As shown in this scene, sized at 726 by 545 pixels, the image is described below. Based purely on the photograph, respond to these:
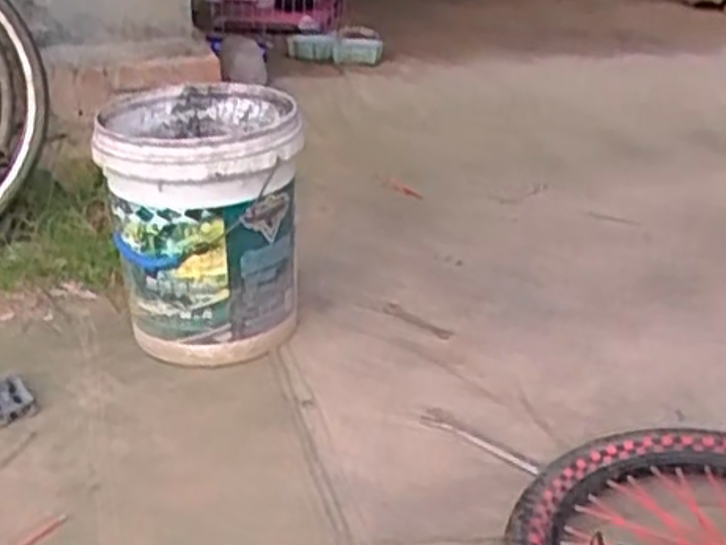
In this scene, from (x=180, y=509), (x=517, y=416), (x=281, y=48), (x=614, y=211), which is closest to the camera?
(x=180, y=509)

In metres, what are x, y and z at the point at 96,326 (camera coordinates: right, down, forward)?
(-0.443, 0.090, 1.602)

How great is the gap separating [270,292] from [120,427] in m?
0.31

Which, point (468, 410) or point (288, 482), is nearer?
point (288, 482)

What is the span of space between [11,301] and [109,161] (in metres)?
0.49

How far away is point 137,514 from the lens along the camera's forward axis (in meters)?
1.16

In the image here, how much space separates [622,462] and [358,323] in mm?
532

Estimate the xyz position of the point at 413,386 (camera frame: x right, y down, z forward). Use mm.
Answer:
(75, 171, 1442)

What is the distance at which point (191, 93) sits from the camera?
158.0cm

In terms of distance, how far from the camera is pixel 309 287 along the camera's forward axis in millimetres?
1701

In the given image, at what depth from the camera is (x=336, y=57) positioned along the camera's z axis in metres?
2.86

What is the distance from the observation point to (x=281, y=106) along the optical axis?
154.4 cm

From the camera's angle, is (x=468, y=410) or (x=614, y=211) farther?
(x=614, y=211)

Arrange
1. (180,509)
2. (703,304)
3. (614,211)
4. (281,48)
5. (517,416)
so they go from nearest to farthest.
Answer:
(180,509), (517,416), (703,304), (614,211), (281,48)

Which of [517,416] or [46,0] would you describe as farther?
[46,0]

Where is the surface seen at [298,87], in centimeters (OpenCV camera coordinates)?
(-16.6, -47.7, 246.5)

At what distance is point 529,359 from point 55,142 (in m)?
1.21

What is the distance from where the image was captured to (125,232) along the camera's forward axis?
4.718 ft

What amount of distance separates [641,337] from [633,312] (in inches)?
3.24

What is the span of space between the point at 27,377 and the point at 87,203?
78.0 cm

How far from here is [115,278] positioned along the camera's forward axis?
1725 mm

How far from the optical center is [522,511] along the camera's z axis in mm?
1072

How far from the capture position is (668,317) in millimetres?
1552
